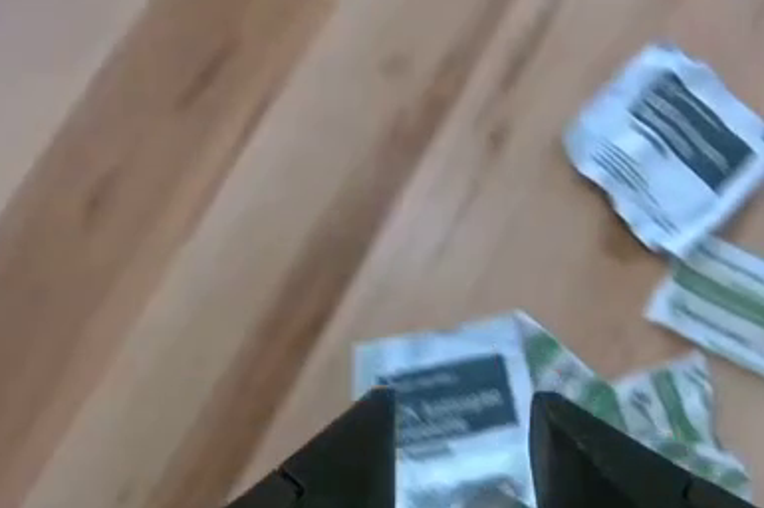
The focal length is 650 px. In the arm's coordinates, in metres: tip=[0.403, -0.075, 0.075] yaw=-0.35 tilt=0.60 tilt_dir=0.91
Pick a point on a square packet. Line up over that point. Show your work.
Square packet: pixel (443, 397)
Where the gripper would land: (398, 441)
Gap right in the image ~ 0.013 m
Gap up in the image ~ 0.012 m
Image right, in the arm's axes = (cos(yaw), sin(yaw)) = (cos(-0.35), sin(-0.35)) = (0.939, -0.343)
Image up, in the arm's axes = (-sin(yaw), cos(yaw)) = (0.343, 0.939)
Move = gap right * image right + gap up * image up = 0.013 * (0.939, -0.343) + 0.012 * (0.343, 0.939) = (0.016, 0.007) m
Goal = tip + move = (0.403, -0.075) + (0.016, 0.007) = (0.419, -0.068) m
Distance to move = sqrt(0.016**2 + 0.007**2) = 0.017 m
Lined up already (within 0.02 m)? 0.017 < 0.02, so yes
